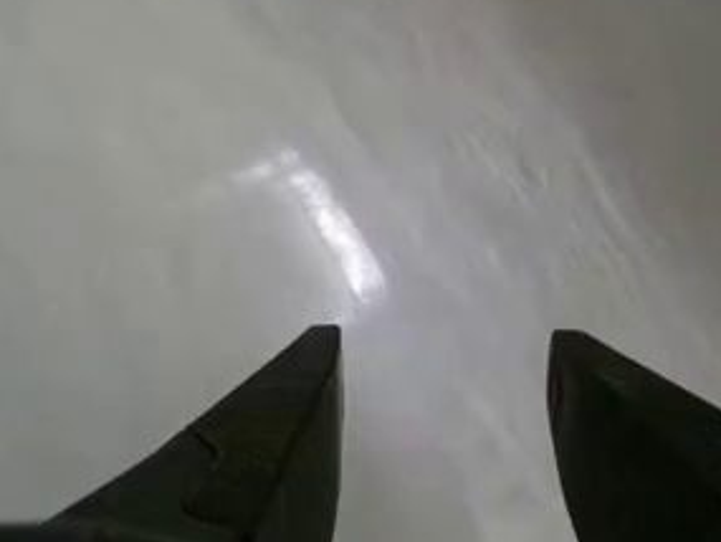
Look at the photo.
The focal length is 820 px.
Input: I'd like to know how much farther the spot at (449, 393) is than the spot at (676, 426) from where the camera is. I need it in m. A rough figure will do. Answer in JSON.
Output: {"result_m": 0.12}
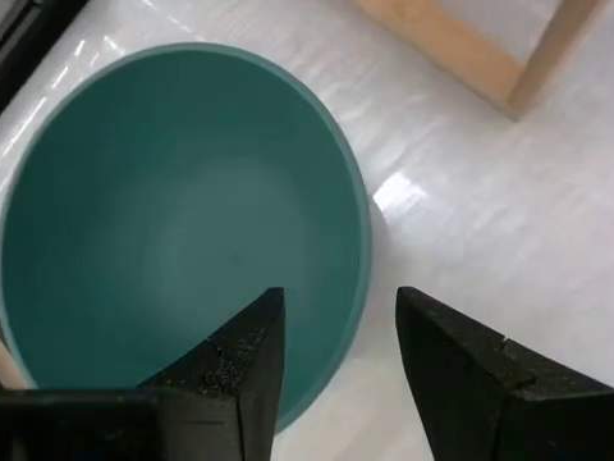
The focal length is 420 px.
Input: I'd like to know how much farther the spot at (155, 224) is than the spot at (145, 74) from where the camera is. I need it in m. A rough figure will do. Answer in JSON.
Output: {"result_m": 0.04}
